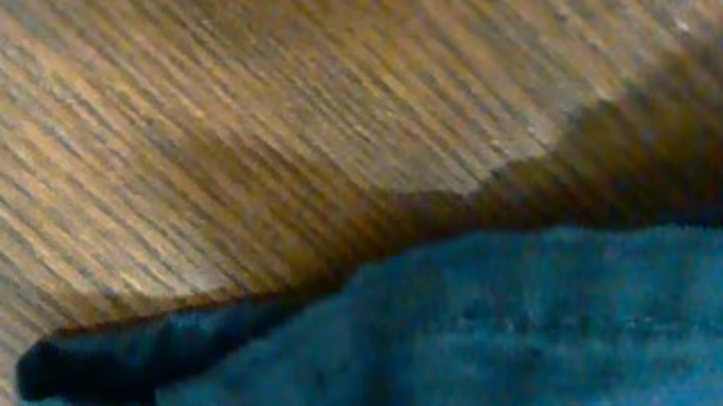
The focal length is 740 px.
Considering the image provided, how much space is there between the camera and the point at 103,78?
7.3cm

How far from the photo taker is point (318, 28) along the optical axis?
74 millimetres

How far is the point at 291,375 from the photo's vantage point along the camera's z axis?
0.280 ft

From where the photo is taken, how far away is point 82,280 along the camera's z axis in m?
0.083

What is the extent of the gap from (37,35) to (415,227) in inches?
1.79

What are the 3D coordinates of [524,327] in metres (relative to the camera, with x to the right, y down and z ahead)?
(0.017, 0.014, 0.085)

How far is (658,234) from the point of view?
8.4cm

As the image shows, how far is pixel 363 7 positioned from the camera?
0.074 m

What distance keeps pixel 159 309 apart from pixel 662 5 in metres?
0.062

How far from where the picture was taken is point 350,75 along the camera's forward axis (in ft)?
0.251

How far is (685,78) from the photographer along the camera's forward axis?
0.265 ft

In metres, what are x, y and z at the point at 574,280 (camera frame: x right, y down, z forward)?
(0.022, 0.008, 0.085)

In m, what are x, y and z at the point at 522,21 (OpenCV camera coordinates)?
(0.015, -0.018, 0.076)

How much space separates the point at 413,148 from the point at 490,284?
0.017 meters

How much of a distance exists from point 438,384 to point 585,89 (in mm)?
35

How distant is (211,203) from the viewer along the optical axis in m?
0.080

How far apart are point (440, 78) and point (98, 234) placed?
41 millimetres

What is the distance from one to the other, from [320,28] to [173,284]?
3.4cm
